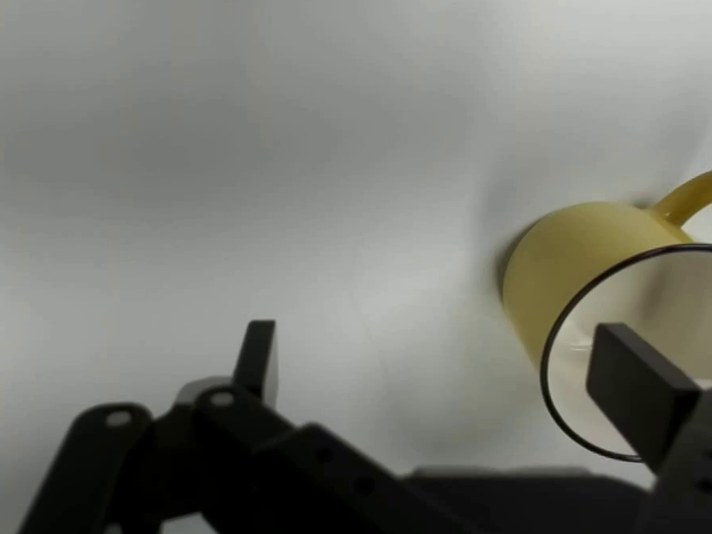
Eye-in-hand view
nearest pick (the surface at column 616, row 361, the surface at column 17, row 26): The surface at column 616, row 361.
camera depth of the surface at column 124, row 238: 0.282 metres.
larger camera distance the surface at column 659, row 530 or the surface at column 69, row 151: The surface at column 69, row 151.
